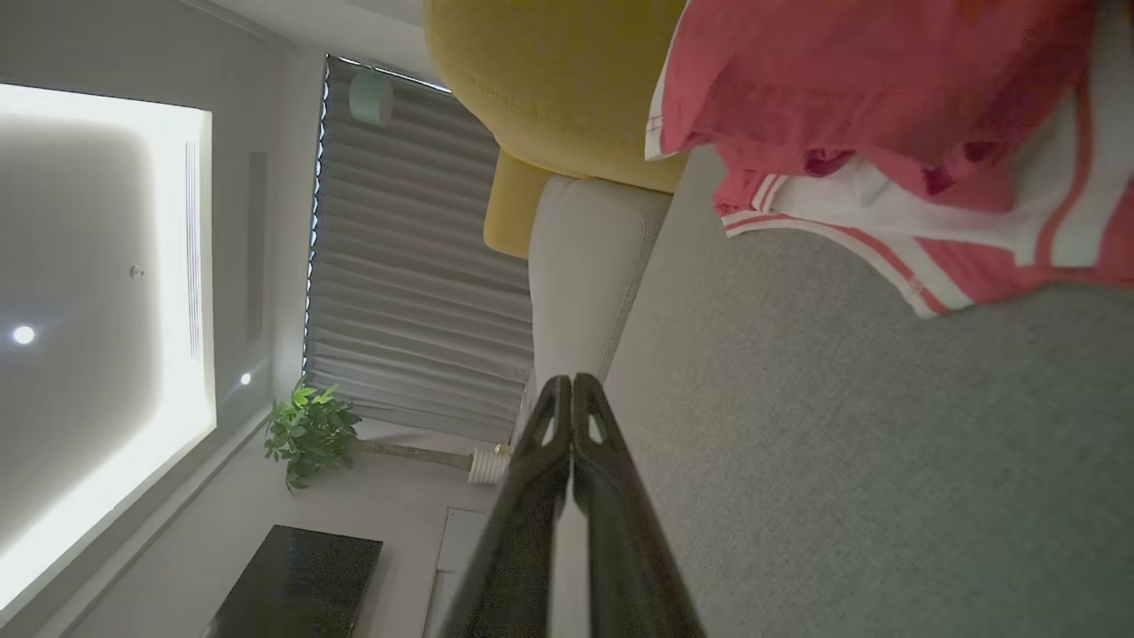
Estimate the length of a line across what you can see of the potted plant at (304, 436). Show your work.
True size: about 71.5 cm
Opposite edges: (274, 458), (351, 404)
Size in pixels = sqrt((351 - 274)^2 + (458 - 404)^2) = 94 px
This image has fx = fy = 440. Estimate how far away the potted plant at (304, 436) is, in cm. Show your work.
Depth = focal length * true size / size in pixels = 440 * 71.5 / 94 = 334.7 cm
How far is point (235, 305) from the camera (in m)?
3.340
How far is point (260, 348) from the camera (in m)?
3.842
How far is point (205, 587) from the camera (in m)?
2.499
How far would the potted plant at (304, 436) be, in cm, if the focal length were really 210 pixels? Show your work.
Depth = focal length * true size / size in pixels = 210 * 71.5 / 94 = 159.7 cm
